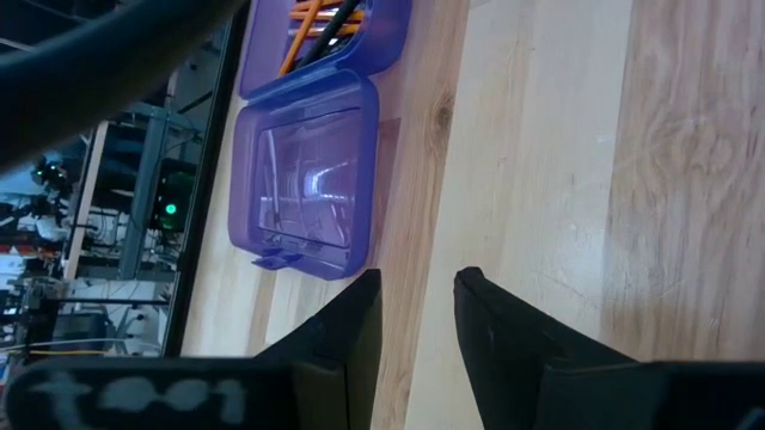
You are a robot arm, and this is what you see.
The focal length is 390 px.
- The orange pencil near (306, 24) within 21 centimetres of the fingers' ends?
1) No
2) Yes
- 1
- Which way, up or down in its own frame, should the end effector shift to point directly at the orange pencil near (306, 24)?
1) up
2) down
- 1
